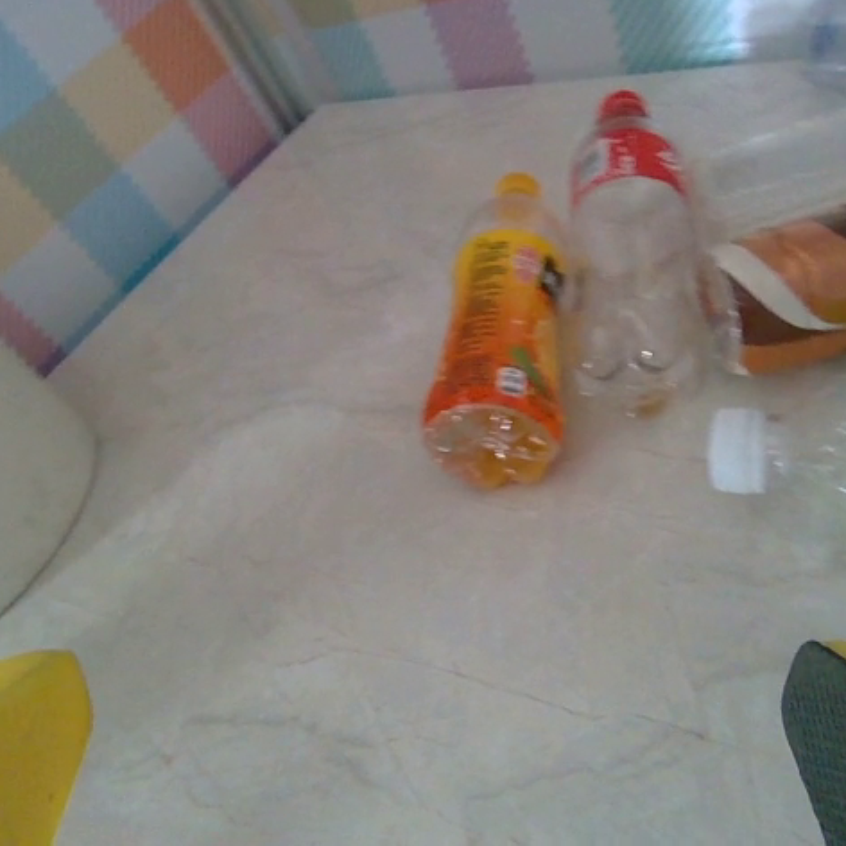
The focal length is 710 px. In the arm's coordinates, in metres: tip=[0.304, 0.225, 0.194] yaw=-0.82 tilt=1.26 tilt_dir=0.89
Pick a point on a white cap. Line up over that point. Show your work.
White cap: pixel (733, 448)
Where the gripper would land: below the image
Error right in the image: about 0.062 m
Error up in the image: about 0.132 m
Image right, in the arm's axes = (cos(yaw), sin(yaw)) = (cos(-0.82), sin(-0.82)) = (0.682, -0.731)
Image up, in the arm's axes = (-sin(yaw), cos(yaw)) = (0.731, 0.682)
Move = error right * image right + error up * image up = 0.062 * (0.682, -0.731) + 0.132 * (0.731, 0.682) = (0.139, 0.045) m
New position = tip + move = (0.304, 0.225) + (0.139, 0.045) = (0.443, 0.270) m
Distance to move = sqrt(0.139^2 + 0.045^2) = 0.146 m
Lined up before the move (within 0.02 m)? 0.146 >= 0.02, so no
